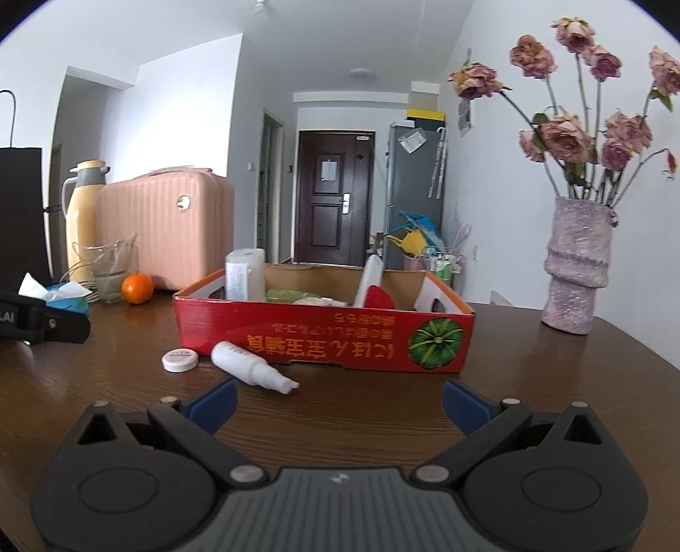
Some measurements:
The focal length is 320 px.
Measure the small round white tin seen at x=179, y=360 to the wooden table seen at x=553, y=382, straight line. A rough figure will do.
43 cm

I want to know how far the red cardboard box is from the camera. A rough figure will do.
32 cm

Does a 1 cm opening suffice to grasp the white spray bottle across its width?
no

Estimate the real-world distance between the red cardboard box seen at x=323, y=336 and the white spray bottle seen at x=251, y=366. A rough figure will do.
8 cm

